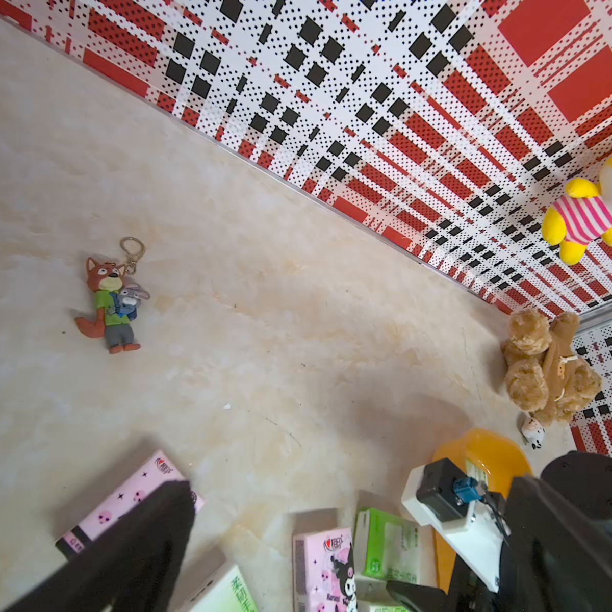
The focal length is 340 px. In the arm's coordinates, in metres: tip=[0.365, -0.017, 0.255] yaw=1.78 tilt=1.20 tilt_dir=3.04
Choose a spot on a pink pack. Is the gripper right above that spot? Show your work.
Pink pack: pixel (325, 591)
Where the gripper would land: (146, 539)
Offset right in the picture ≈ 0.147 m
Offset up in the picture ≈ -0.031 m
Picture right, in the arm's axes = (cos(yaw), sin(yaw)) = (cos(1.78), sin(1.78)) = (-0.208, 0.978)
Picture up, in the arm's axes = (-sin(yaw), cos(yaw)) = (-0.978, -0.208)
Move = offset right × picture right + offset up × picture up = 0.147 × (-0.208, 0.978) + (-0.031) × (-0.978, -0.208) = (0.000, 0.150) m
Target = tip + move = (0.365, -0.017) + (0.000, 0.150) = (0.365, 0.133) m
Length of the move = √(0.000² + 0.150²) = 0.150 m
Lined up (within 0.02 m)? 0.150 ≥ 0.02, so no
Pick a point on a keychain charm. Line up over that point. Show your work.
Keychain charm: pixel (117, 294)
Where the gripper would land: (146, 539)
Offset right in the picture ≈ -0.079 m
Offset up in the picture ≈ 0.161 m
Picture right, in the arm's axes = (cos(yaw), sin(yaw)) = (cos(1.78), sin(1.78)) = (-0.208, 0.978)
Picture up, in the arm's axes = (-sin(yaw), cos(yaw)) = (-0.978, -0.208)
Move = offset right × picture right + offset up × picture up = -0.079 × (-0.208, 0.978) + 0.161 × (-0.978, -0.208) = (-0.141, -0.111) m
Target = tip + move = (0.365, -0.017) + (-0.141, -0.111) = (0.224, -0.128) m
Length of the move = √((-0.141)² + (-0.111)²) = 0.179 m
Lined up to begin with (within 0.02 m)? 0.179 ≥ 0.02, so no
